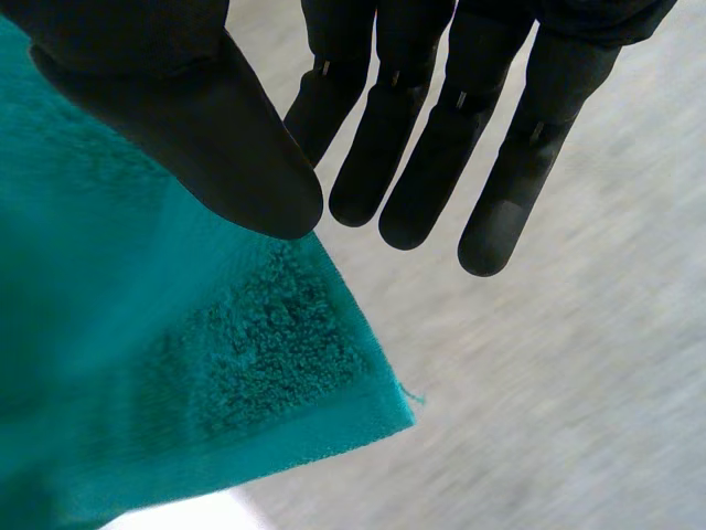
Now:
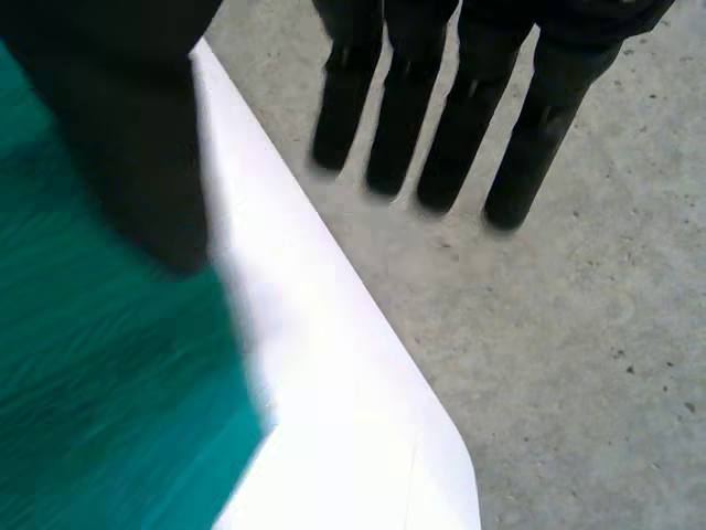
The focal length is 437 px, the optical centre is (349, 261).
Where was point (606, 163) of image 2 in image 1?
[399, 300]
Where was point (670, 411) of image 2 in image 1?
[500, 511]
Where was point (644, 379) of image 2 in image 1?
[473, 485]
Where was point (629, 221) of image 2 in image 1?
[428, 346]
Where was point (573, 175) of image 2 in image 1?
[375, 312]
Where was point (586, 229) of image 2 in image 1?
[395, 357]
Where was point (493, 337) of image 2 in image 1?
[336, 469]
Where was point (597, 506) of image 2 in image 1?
out of view
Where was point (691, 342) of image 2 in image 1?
[501, 444]
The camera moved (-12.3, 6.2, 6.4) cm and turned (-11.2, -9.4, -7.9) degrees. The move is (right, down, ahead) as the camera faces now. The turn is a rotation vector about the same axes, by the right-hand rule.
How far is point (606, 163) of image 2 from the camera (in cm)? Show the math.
Same point in image 1: (399, 300)
Lens distortion: small
Corrected for the turn = (399, 300) rotated by (11.2, 9.4, 7.9) degrees = (474, 226)
Disparity in x = 474 - 606 = -132 px
Pixels from centre = 474 - 349 = 125 px
Depth = (focal length × move right - pixels from centre × move ahead) / disparity = (437 × (-12.3) - 125 × 6.4) / (-132) = (-5375.1 - 800) / (-132) = -6175.1 / (-132) = 46.8 cm
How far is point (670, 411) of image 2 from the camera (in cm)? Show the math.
Same point in image 1: (500, 511)
Lens distortion: small
Corrected for the turn = (500, 511) rotated by (11.2, 9.4, 7.9) degrees = (537, 442)
Disparity in x = 537 - 670 = -133 px
Pixels from centre = 537 - 349 = 188 px
Depth = (focal length × move right - pixels from centre × move ahead) / disparity = (437 × (-12.3) - 188 × 6.4) / (-133) = (-5375.1 - 1203.2) / (-133) = -6578.3 / (-133) = 49.5 cm
